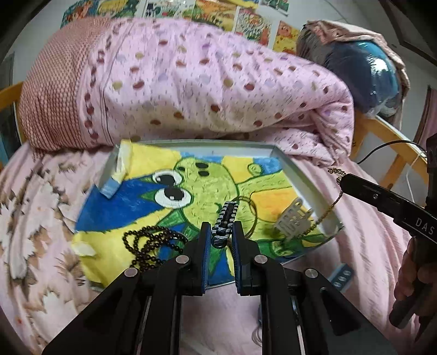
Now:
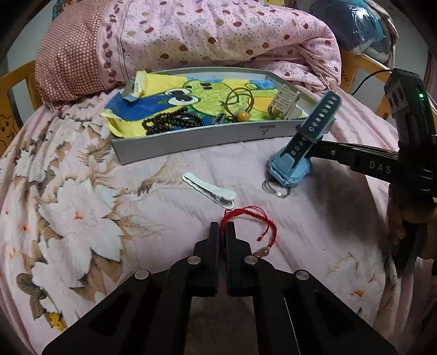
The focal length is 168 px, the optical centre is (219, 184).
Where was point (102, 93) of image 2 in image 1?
[85, 153]
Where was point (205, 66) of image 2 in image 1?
[203, 139]
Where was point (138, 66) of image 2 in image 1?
[123, 132]
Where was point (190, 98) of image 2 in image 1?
[181, 195]
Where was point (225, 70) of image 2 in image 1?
[226, 144]
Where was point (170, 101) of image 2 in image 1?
[157, 197]
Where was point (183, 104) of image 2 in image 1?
[172, 208]
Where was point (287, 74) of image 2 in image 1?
[295, 146]
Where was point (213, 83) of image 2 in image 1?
[210, 164]
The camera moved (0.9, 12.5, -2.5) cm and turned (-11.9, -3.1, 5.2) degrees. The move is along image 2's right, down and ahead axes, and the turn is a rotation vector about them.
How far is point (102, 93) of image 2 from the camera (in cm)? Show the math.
In image 1: (85, 153)
Lens distortion: too large to triangulate
Depth ≈ 29.0 cm
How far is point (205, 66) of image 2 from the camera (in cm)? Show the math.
In image 1: (203, 139)
Lens distortion: too large to triangulate
Depth ≈ 33.1 cm
